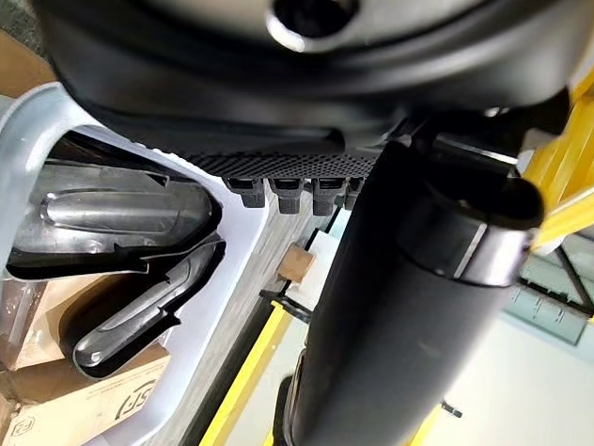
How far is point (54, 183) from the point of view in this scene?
1.023ft

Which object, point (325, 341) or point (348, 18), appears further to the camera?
point (325, 341)

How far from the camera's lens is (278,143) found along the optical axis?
0.064 m

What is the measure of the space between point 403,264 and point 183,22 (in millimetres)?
54

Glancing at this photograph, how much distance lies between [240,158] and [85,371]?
0.505 meters

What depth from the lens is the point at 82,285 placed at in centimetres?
40.0

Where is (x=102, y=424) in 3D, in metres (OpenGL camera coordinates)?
(-0.340, -0.354, -0.494)

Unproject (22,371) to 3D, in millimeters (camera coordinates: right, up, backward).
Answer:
(-361, -194, -373)

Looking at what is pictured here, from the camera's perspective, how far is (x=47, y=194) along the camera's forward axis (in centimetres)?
31.0

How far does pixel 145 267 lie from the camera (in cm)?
42.6

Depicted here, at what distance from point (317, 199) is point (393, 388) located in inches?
3.42

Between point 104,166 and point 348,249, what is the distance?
38.0 cm

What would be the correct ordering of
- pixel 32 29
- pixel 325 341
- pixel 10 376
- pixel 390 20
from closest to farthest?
pixel 390 20 → pixel 325 341 → pixel 10 376 → pixel 32 29

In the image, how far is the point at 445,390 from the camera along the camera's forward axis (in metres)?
0.060

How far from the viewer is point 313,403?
73mm

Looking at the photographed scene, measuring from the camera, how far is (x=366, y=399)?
0.064 meters

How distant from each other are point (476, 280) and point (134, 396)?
2.209ft

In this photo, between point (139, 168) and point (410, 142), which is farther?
point (139, 168)

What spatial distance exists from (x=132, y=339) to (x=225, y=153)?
1.718ft

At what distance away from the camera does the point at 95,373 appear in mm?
432

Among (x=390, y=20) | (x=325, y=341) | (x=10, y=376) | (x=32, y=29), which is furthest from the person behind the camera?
(x=32, y=29)

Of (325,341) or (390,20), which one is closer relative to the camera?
(390,20)

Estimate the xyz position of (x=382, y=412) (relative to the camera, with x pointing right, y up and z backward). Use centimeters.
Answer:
(2.0, -4.5, -6.4)
